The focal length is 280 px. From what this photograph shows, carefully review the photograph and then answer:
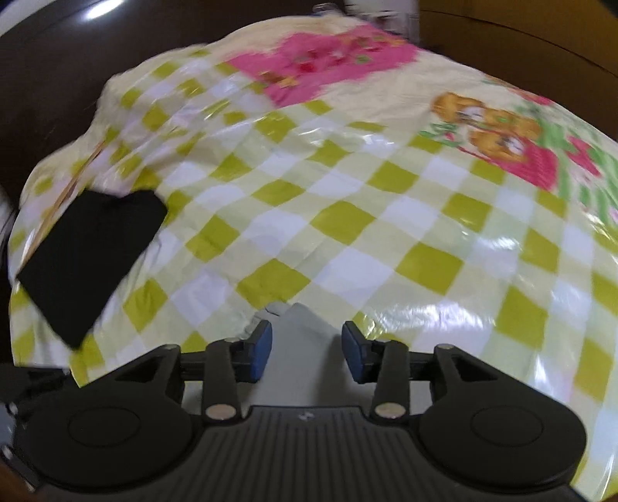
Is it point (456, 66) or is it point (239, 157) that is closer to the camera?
point (239, 157)

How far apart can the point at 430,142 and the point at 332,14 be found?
0.958 meters

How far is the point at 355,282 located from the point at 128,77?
73.8 centimetres

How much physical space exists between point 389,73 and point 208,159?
599 millimetres

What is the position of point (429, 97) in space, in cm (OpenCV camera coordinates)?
(31.0, -39.3, 57.4)

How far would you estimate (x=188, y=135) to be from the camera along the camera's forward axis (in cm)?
46.8

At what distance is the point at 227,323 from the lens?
260 mm

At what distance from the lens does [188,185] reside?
0.412m

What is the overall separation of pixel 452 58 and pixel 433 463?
90.61 inches

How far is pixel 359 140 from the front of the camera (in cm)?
43.0

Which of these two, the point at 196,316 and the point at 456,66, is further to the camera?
the point at 456,66

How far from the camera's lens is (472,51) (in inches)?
52.51

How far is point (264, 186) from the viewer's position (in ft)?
1.291

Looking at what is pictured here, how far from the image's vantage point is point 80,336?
265 millimetres

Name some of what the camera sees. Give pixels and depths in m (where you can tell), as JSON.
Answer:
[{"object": "folded black garment", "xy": [91, 257], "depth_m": 0.317}, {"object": "pants", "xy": [301, 348]}]

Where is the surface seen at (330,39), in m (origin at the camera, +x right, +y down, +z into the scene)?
(0.085, -0.672, 0.696)

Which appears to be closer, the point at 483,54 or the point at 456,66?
the point at 456,66

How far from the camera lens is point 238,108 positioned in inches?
19.69
